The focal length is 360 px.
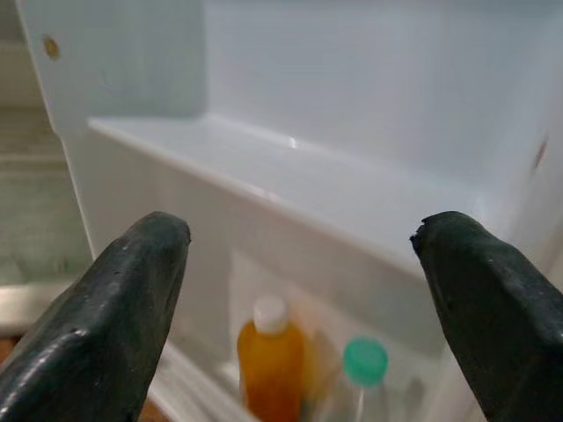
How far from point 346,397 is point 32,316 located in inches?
22.51

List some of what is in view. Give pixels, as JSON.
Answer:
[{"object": "clear bottle", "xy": [362, 374]}]

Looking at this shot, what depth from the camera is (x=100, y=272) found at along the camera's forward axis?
6.5cm

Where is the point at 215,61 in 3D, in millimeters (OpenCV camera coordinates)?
(-49, -113, 271)

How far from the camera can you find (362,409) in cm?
25.4

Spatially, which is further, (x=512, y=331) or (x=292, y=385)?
(x=292, y=385)

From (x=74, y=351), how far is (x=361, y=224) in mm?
141

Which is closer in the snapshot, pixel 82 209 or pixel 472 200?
pixel 472 200

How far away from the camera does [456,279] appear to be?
0.264ft

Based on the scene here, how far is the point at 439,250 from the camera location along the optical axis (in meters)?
0.09

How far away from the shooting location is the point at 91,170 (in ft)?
1.09

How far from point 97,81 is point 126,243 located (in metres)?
0.29

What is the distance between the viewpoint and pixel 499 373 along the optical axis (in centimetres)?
6.7

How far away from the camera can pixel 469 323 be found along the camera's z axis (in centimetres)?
7.6

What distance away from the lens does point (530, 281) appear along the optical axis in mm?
64

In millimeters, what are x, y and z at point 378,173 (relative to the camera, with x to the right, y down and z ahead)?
(59, -20, 209)

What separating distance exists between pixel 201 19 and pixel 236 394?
371mm

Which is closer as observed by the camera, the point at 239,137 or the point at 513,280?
the point at 513,280
